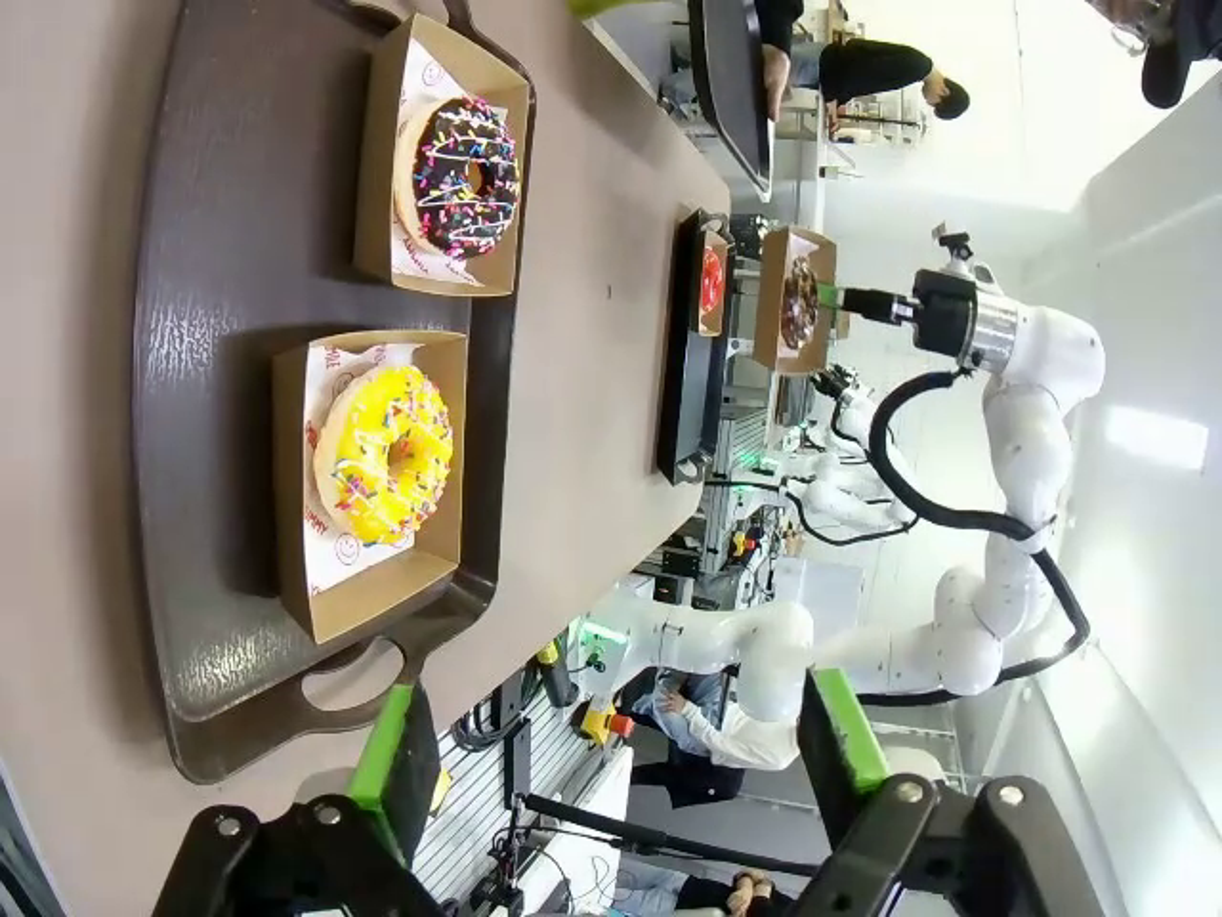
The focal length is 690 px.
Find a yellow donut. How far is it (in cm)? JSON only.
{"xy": [384, 449], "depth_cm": 32.9}
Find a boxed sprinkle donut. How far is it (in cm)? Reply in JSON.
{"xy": [440, 199], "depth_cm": 33.9}
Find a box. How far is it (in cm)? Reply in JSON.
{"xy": [329, 612], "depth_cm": 33.0}
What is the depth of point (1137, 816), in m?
2.110
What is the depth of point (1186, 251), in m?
2.531
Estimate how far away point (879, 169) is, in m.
4.282
